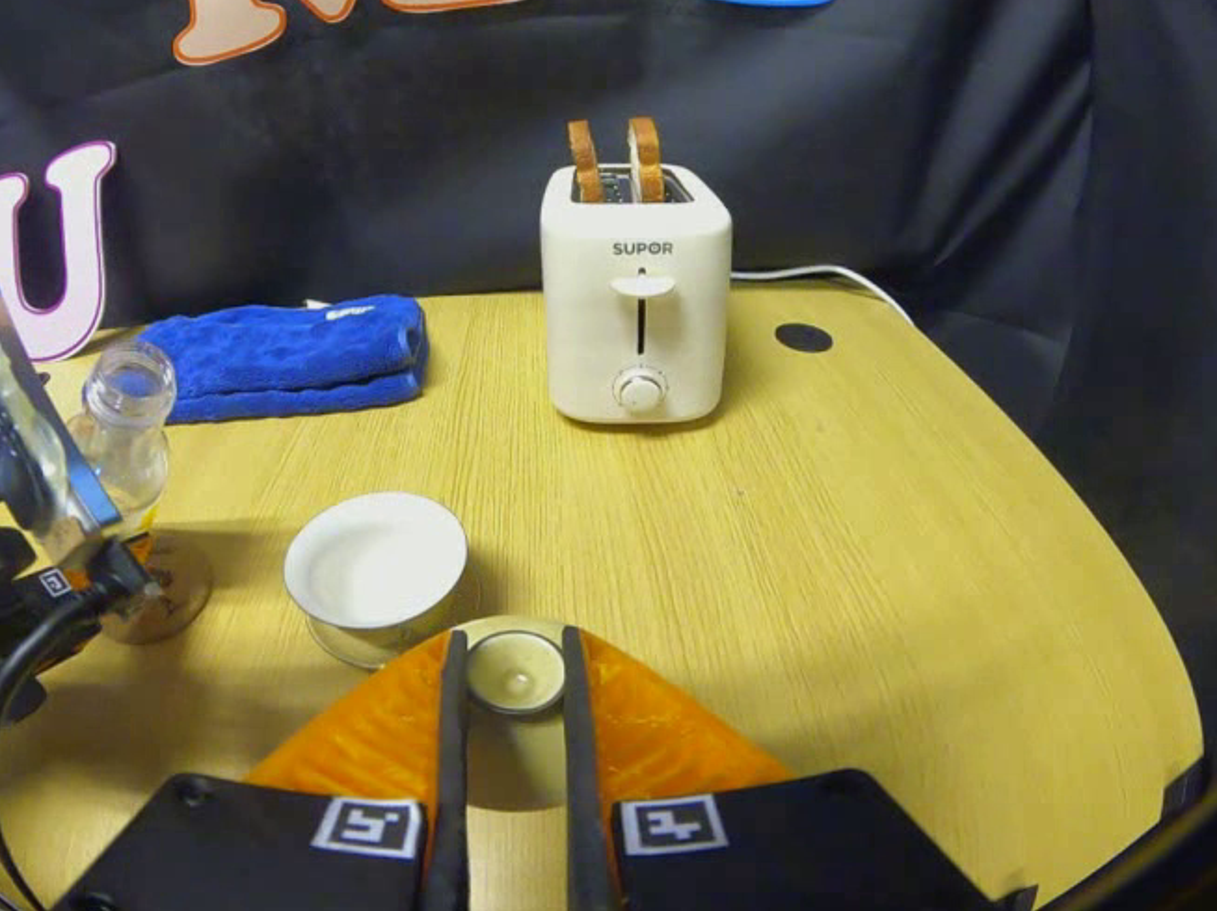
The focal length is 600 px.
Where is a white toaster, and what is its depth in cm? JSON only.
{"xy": [637, 257], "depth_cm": 34.7}
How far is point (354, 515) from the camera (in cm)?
29.4
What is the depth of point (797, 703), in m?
0.22
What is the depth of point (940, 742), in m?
0.18
